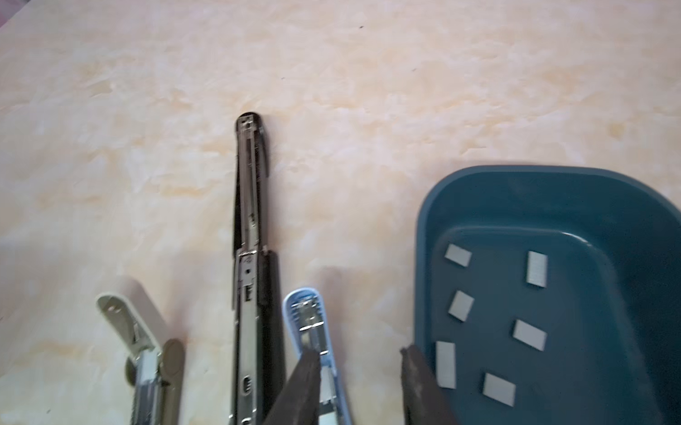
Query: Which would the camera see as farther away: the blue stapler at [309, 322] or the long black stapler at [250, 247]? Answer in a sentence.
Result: In terms of distance to the camera, between the blue stapler at [309, 322] and the long black stapler at [250, 247] the larger belongs to the long black stapler.
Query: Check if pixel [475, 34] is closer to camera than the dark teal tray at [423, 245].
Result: No.
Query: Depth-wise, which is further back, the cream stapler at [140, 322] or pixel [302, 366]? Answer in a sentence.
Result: Of the cream stapler at [140, 322] and pixel [302, 366], the one sitting further away is the cream stapler at [140, 322].
